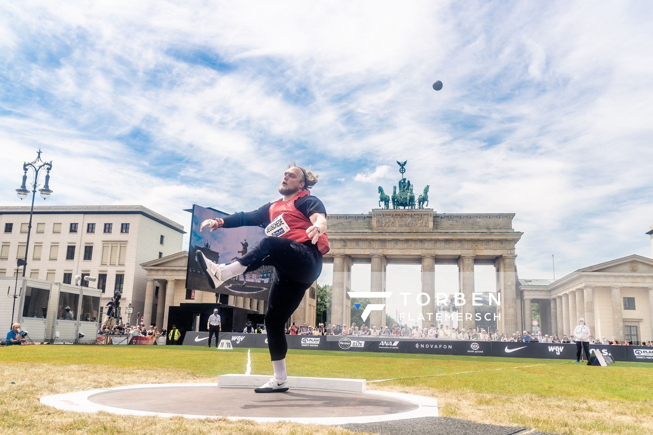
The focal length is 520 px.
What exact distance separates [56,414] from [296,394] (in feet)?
9.40

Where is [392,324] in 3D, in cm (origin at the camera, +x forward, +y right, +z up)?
(3934, 502, -810)

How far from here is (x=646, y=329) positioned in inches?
2258

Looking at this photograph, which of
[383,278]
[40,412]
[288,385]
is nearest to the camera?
[40,412]

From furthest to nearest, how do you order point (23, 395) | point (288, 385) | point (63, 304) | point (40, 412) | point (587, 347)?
point (63, 304)
point (587, 347)
point (288, 385)
point (23, 395)
point (40, 412)

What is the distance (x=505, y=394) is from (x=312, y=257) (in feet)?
14.1

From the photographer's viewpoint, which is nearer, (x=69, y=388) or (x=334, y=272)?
(x=69, y=388)

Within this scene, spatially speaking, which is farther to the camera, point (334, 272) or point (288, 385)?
point (334, 272)

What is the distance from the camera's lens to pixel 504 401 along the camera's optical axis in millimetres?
7230

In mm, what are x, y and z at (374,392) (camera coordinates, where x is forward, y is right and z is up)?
(7258, 675, -2431)

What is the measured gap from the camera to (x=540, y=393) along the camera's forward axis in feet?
27.6

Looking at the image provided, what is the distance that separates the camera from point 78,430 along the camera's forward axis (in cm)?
397

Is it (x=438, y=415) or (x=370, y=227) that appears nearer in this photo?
(x=438, y=415)

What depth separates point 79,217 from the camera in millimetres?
66875

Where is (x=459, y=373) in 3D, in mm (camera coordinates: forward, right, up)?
(13070, 3329, -3908)

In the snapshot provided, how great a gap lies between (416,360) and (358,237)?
4528cm

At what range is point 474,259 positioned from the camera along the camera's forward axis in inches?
2579

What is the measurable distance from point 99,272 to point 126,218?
7581 mm

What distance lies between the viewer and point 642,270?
2249 inches

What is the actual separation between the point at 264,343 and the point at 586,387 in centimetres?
2104

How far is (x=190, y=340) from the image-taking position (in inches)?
1254

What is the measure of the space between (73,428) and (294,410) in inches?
82.3

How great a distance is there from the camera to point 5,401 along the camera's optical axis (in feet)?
17.6
